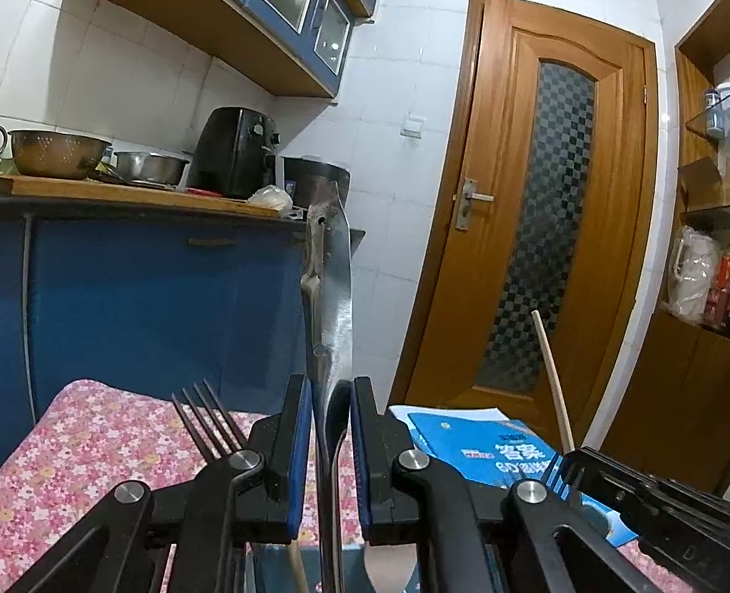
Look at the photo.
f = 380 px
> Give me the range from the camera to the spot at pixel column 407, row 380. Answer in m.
1.42 meters
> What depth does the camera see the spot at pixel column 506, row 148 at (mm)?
1219 millimeters
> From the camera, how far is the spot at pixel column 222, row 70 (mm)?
1137 millimeters
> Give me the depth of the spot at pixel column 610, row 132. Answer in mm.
1151 millimeters
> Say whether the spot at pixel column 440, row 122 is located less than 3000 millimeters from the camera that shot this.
Yes
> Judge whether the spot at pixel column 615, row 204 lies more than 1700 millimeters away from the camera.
No
